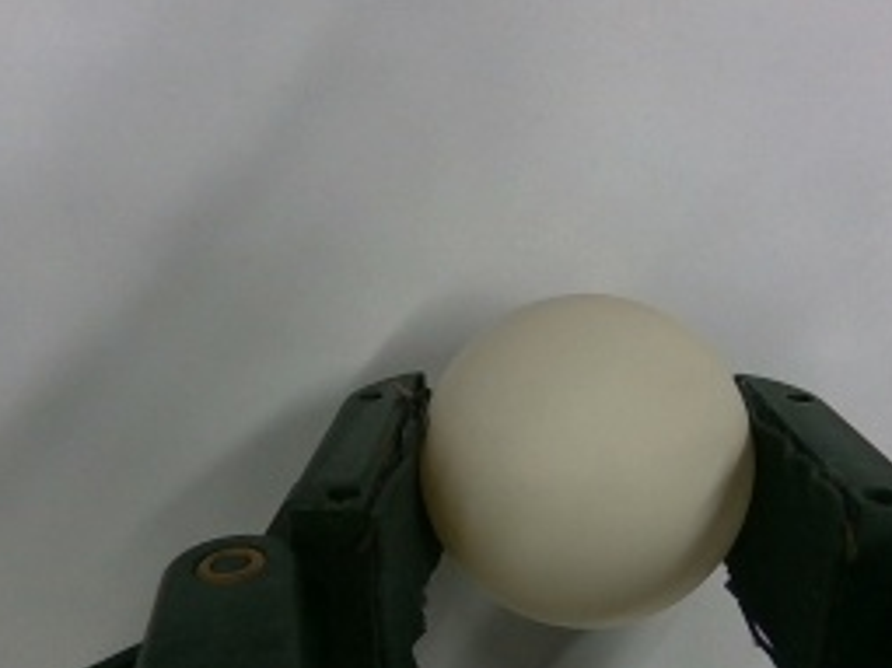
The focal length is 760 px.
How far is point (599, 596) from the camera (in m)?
0.080
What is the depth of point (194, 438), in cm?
10.9
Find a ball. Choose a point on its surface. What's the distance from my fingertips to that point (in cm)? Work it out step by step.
Where the fingertips would meet: pixel (571, 463), depth ≈ 11.4 cm
Ball: pixel (585, 459), depth ≈ 7.9 cm
Ahead = object depth − fingertip depth = 7.9 − 11.4 = -3.5 cm
Right of the fingertips ≈ -0.1 cm
Down from the fingertips ≈ -0.3 cm
Total distance = √(ahead² + right² + down²) = √((-3.5)² + (-0.1)² + (-0.3)²) = 3.5 cm
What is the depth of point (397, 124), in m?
0.115
